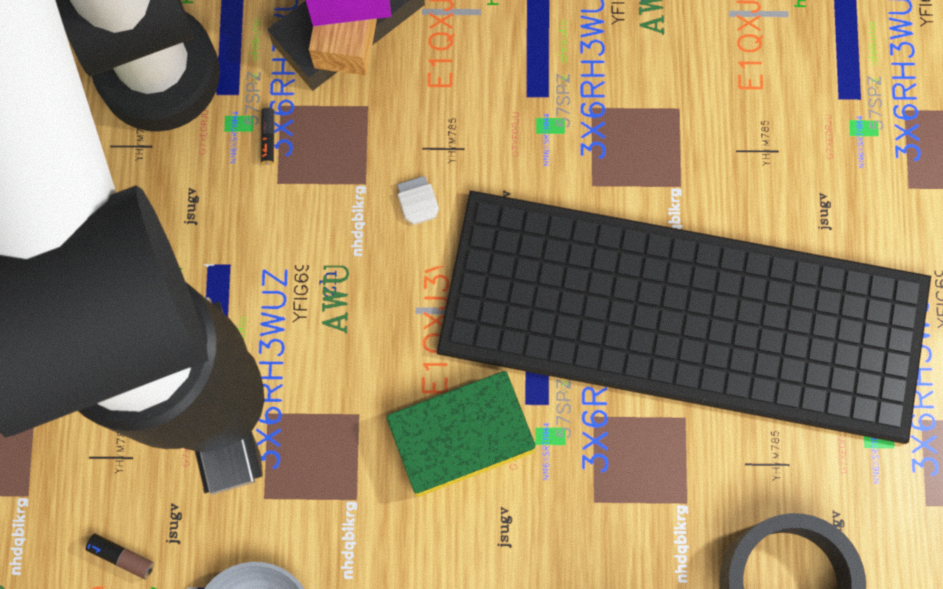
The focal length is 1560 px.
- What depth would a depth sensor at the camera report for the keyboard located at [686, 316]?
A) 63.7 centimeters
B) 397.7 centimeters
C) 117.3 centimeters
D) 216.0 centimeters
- C
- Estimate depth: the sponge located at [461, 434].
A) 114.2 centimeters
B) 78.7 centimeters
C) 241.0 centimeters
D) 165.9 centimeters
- A
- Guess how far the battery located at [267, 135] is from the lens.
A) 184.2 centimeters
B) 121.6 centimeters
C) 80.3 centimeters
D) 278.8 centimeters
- B
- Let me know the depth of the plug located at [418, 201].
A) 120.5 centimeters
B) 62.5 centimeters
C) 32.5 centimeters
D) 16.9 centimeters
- A
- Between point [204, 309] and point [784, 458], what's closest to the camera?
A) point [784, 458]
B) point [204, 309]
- B
